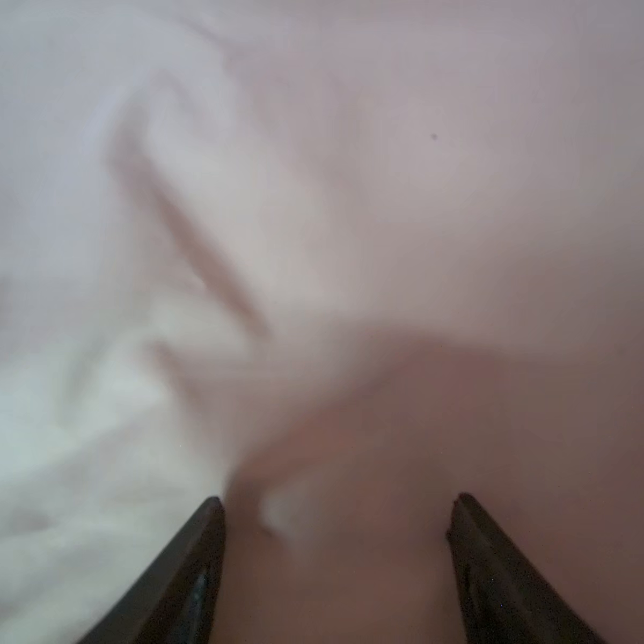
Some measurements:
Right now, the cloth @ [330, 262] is 72 mm from the gripper tips.
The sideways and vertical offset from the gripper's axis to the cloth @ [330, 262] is 1 mm to the right and 47 mm up.
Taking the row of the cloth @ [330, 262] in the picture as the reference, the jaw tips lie below it.
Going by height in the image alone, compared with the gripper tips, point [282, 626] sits lower.
